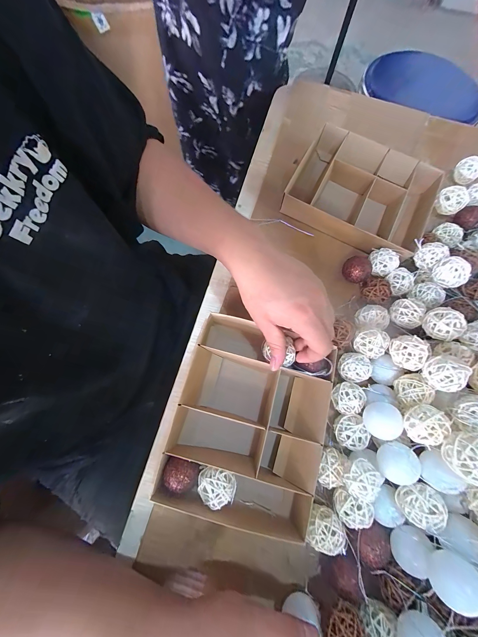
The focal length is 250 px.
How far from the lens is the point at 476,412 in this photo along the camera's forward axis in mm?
230

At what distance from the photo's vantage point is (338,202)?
44.1 cm

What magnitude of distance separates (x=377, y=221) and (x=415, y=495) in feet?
1.33

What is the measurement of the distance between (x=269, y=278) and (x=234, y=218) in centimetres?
8.3

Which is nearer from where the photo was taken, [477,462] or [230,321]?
[477,462]

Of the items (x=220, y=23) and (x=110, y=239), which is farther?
(x=220, y=23)

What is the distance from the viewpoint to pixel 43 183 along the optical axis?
18.2 centimetres

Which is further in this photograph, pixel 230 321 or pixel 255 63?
pixel 255 63

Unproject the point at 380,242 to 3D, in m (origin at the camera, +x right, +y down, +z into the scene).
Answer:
(0.201, -0.108, 0.349)

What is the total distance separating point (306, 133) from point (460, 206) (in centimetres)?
29.3

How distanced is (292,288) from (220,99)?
1.662ft

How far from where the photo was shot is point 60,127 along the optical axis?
0.576 feet

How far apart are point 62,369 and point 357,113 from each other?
0.65 m

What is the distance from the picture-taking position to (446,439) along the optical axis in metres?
0.23

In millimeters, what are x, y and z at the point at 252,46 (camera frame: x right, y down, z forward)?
(23, -457, 413)

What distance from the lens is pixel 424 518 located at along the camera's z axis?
231 mm

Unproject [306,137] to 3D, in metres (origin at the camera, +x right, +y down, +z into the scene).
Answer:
(0.130, -0.351, 0.474)

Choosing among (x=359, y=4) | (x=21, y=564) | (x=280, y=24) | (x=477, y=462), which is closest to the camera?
(x=477, y=462)

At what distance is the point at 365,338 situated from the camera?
301 mm

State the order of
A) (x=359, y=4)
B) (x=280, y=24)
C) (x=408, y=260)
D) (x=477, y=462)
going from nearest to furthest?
(x=477, y=462) < (x=408, y=260) < (x=280, y=24) < (x=359, y=4)

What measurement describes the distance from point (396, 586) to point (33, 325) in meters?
0.42

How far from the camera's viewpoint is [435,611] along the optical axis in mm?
226

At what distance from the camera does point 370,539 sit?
26.4cm
